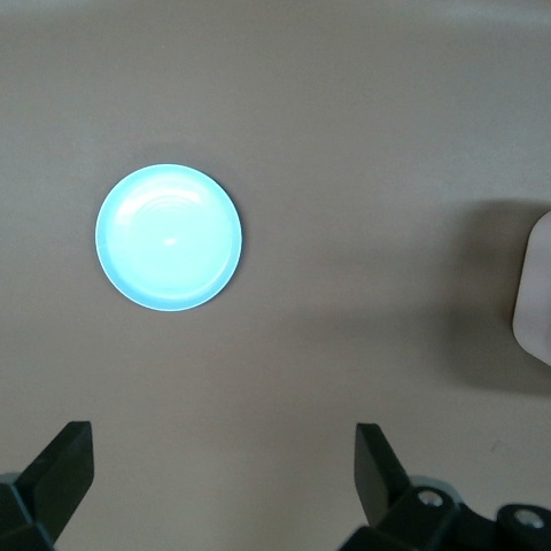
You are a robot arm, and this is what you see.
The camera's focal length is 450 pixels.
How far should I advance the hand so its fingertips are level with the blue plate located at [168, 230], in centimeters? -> Around 42.1cm forward.
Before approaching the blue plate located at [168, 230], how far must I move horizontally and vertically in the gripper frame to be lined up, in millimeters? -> It's 98mm left and 91mm up.
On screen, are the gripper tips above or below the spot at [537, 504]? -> In the picture, the gripper tips are above the spot at [537, 504].
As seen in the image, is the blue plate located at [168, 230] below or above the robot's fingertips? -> In the image, the blue plate located at [168, 230] is above the robot's fingertips.
